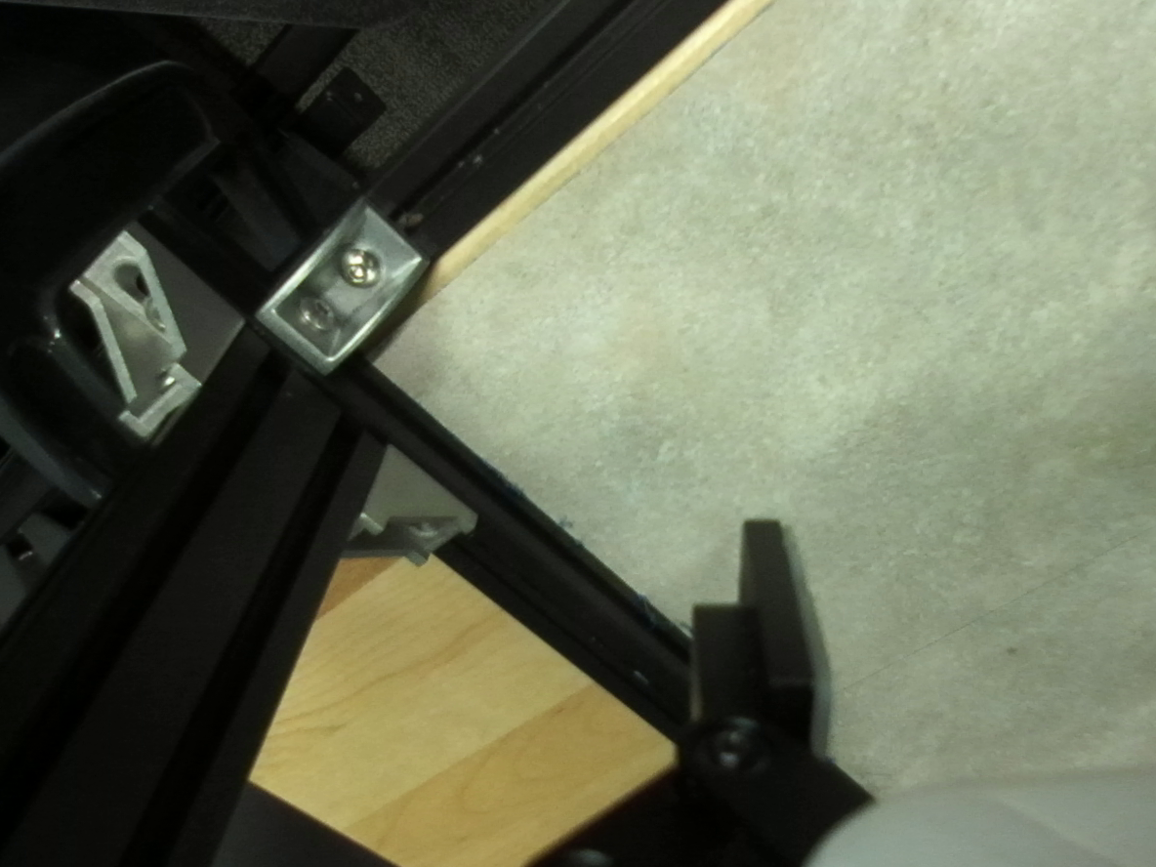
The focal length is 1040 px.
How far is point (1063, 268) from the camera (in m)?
0.233
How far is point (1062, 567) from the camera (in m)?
0.288
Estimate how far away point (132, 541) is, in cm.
17.2
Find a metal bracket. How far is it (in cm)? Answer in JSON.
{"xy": [350, 283], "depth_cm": 23.1}
